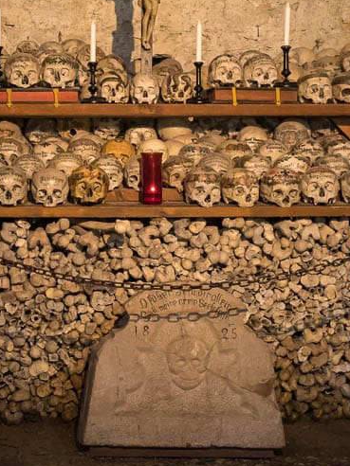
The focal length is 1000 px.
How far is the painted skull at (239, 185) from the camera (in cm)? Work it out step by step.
Edge pixels: (220, 187), (259, 187)
Actual size ~ 19.2 cm
Size in pixels = 259 - 220 = 39 px
Distance from the camera = focal length * actual size / size in pixels = 1000 * 19.2 / 39 = 492.3 cm
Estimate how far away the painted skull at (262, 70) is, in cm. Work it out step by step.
Edge pixels: (243, 71), (277, 71)
Actual size ~ 18.8 cm
Size in pixels = 277 - 243 = 34 px
Distance from the camera = focal length * actual size / size in pixels = 1000 * 18.8 / 34 = 552.9 cm
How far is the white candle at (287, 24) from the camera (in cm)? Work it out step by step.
Edge pixels: (287, 3), (286, 46)
Actual size ~ 23.4 cm
Size in pixels = sqrt((287 - 286)**2 + (46 - 3)**2) = 43 px
Distance from the camera = focal length * actual size / size in pixels = 1000 * 23.4 / 43 = 544.2 cm
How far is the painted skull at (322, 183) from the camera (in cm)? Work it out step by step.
Edge pixels: (300, 185), (339, 185)
Actual size ~ 19.7 cm
Size in pixels = 339 - 300 = 39 px
Distance from the camera = focal length * actual size / size in pixels = 1000 * 19.7 / 39 = 505.1 cm
